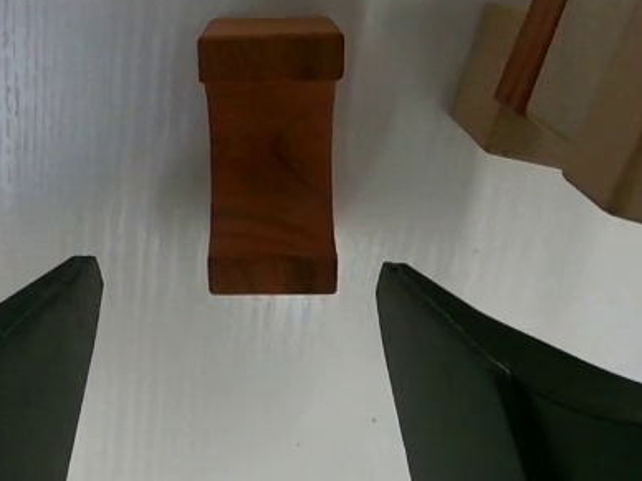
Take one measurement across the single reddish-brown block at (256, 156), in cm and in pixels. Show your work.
Real span ≈ 2.9 cm
Edges: (211, 157), (331, 155)
Span in pixels = sqrt((331 - 211)^2 + (157 - 155)^2) = 120 px
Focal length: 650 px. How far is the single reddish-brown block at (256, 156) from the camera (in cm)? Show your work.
Distance = focal length * real span / span in pixels = 650 * 2.9 / 120 = 15.7 cm
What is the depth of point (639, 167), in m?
0.076
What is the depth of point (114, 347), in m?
0.192
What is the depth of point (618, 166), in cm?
7.8
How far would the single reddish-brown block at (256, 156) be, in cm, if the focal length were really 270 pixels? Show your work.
Distance = focal length * real span / span in pixels = 270 * 2.9 / 120 = 6.5 cm
